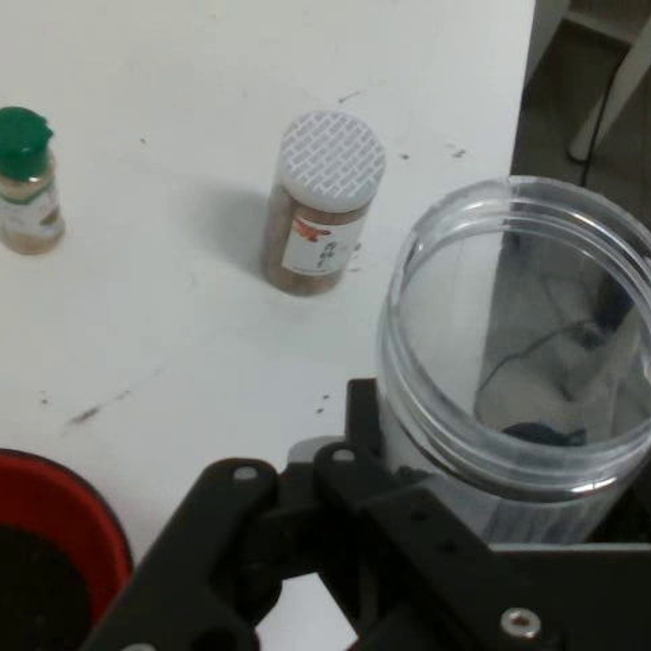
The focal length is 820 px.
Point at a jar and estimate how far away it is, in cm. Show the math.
Location: (332, 156)
Opposite edges: (272, 193), (365, 213)
Size in the image = √((365 - 272)² + (213 - 193)²) = 95 px
True size ≈ 5.8 cm
Depth = focal length × true size / size in the image = 820 × 5.8 / 95 = 50.1 cm
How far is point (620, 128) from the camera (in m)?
1.478
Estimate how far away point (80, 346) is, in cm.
51.7
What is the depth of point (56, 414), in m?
0.494
